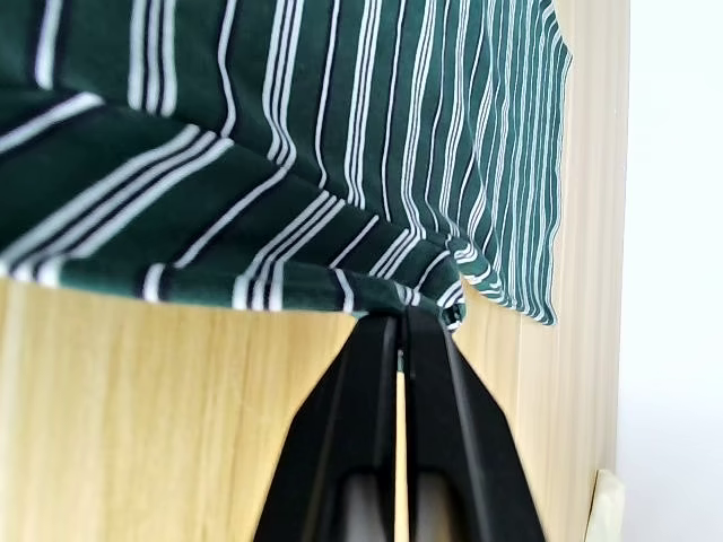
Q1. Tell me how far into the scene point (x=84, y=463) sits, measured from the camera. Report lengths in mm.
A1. 102

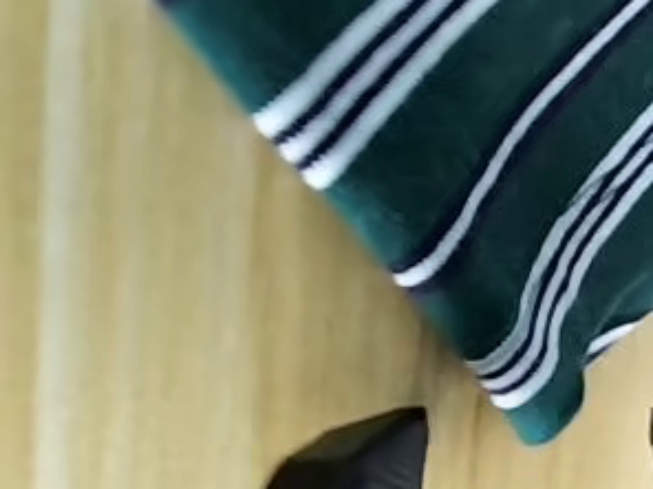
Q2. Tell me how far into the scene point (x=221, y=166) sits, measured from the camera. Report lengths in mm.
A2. 98

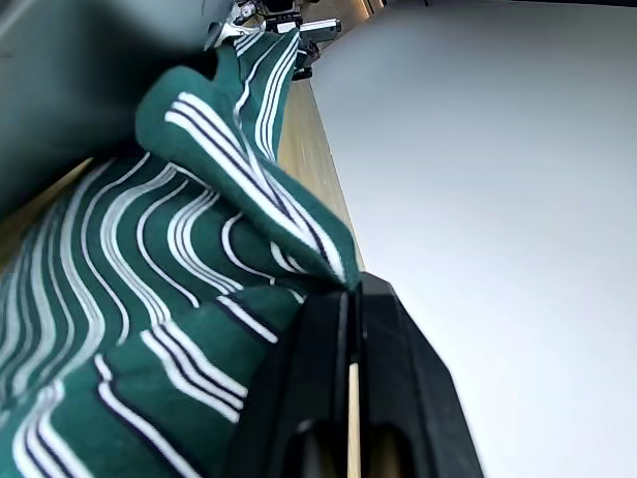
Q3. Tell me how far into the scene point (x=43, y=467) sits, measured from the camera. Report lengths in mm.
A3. 91

